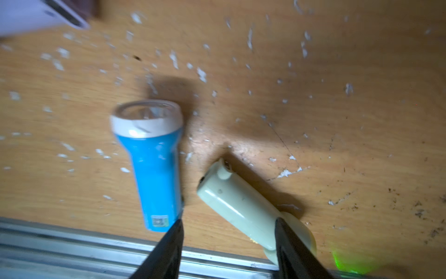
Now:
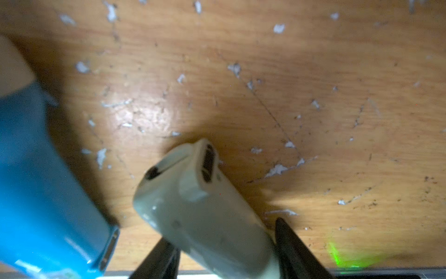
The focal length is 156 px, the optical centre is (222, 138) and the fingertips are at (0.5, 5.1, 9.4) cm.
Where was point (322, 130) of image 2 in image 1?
[310, 150]
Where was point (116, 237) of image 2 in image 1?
[183, 210]
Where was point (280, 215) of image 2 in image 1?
[287, 209]
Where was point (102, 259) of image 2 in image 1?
[179, 217]
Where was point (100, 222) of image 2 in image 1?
[179, 195]
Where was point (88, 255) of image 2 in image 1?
[175, 211]
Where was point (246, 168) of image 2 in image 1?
[266, 170]
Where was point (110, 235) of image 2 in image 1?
[181, 207]
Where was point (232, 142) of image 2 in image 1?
[259, 153]
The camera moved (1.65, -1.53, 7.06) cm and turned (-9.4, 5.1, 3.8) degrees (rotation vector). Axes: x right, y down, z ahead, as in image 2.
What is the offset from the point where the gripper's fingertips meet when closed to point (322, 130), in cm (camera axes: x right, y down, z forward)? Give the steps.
Same point in image 1: (310, 150)
Lens distortion: small
With the camera's turn undone = (310, 150) rotated by (9.4, -5.1, -3.8) degrees = (293, 119)
Disparity in x = 293 − 322 = -29 px
Pixels from centre = 293 − 222 = 71 px
Depth = (focal length × move right − pixels from centre × move ahead) / disparity = (156 × 1.65 − 71 × 7.06) / (-29) = (257.4 − 501.26) / (-29) = -243.86 / (-29) = 8.4 cm
Right of the camera = (x − centre x) × depth / focal length = (322 − 222) × 8.4 / 156 = 5.4 cm
Down from the camera = (y − centre y) × depth / focal length = (130 − 138) × 8.4 / 156 = -0.4 cm
From the fingertips = (right, down, depth) − fingertips = (5.4, -0.4, 8.4) − (0.5, 5.1, 9.4) = (4.9, -5.5, -1.0) cm
Between the fingers? no
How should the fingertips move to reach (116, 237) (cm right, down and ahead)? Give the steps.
Same point in image 1: (183, 210)
Lens distortion: small
With the camera's turn undone = (183, 210) rotated by (9.4, -5.1, -3.8) degrees = (175, 185)
Disparity in x = 175 − 116 = 59 px
Pixels from centre = 175 − 222 = -47 px
Depth = (focal length × move right − pixels from centre × move ahead) / disparity = (156 × 1.65 − (-47) × 7.06) / 59 = (257.4 − (-331.82)) / 59 = 589.22 / 59 = 10.0 cm
Right of the camera ≈ -6.8 cm
Down from the camera ≈ 5.9 cm
From the fingertips = (right, down, depth) − fingertips = (-6.8, 5.9, 10.0) − (0.5, 5.1, 9.4) = (-7.3, 0.8, 0.6) cm
Between the fingers? no
